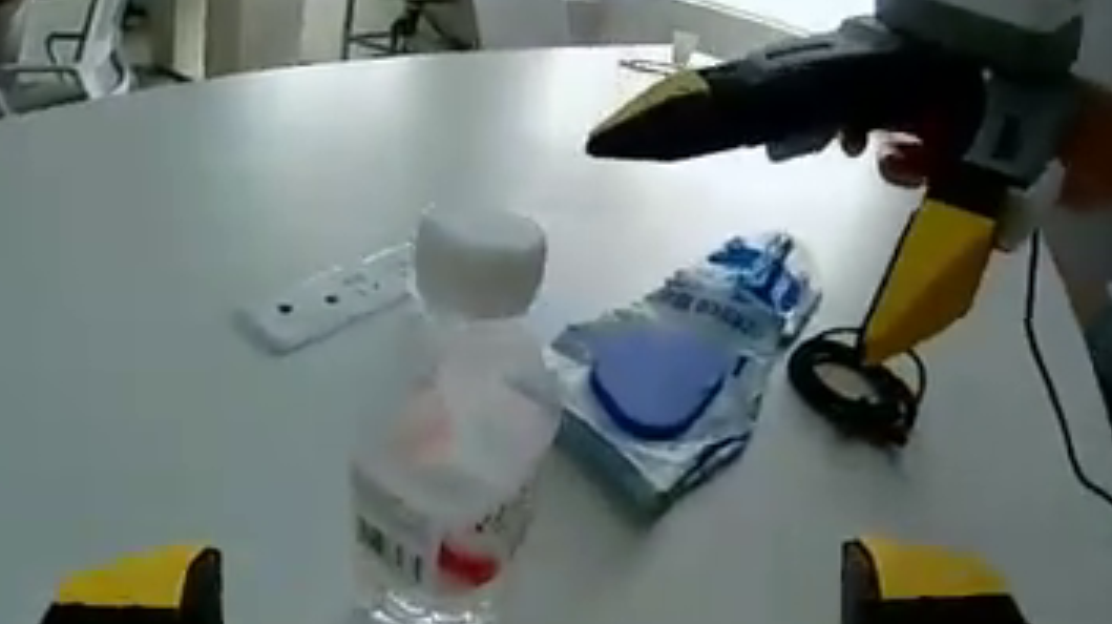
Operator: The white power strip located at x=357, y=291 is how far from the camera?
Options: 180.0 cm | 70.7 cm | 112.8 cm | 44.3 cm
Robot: 44.3 cm
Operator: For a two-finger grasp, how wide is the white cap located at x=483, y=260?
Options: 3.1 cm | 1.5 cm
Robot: 3.1 cm
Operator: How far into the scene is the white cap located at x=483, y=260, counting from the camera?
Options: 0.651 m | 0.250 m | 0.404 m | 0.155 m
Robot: 0.155 m
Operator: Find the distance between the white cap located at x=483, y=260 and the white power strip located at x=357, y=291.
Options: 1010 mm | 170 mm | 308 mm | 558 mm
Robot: 308 mm
